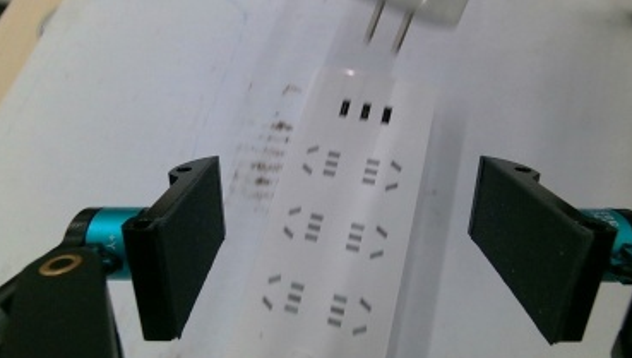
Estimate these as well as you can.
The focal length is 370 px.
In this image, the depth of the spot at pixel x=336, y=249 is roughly 0.217 metres.
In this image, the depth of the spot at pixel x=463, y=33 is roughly 0.289 metres.
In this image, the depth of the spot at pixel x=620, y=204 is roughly 0.231 metres.
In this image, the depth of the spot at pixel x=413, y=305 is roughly 0.227 metres.
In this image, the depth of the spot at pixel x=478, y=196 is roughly 0.123 metres.
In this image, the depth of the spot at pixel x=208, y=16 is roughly 0.332 metres.
